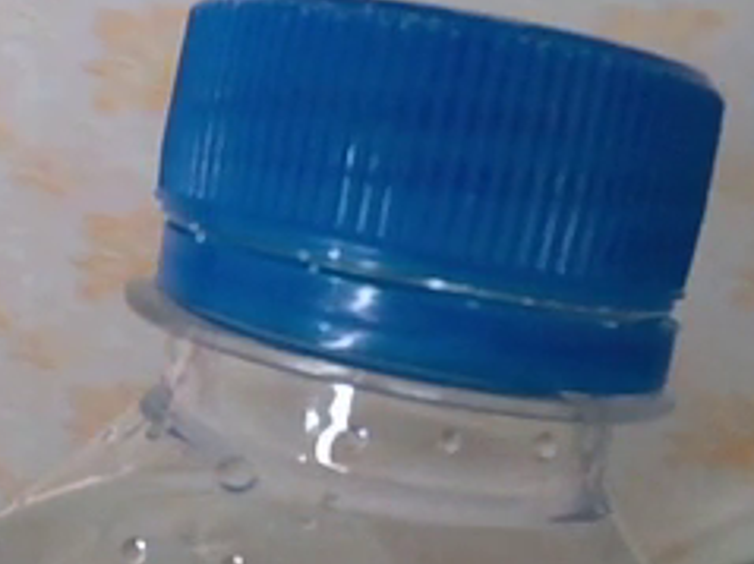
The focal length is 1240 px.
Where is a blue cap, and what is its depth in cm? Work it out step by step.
Position in the image: (424, 193)
Edge pixels: (397, 376), (463, 13)
Size in pixels = sqrt((463 - 397)^2 + (376 - 13)^2) = 369 px
Real size ≈ 2.1 cm
Depth = focal length * real size / size in pixels = 1240 * 2.1 / 369 = 7.1 cm
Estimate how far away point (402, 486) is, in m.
0.071
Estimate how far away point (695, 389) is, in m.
0.559
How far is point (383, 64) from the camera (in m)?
0.069
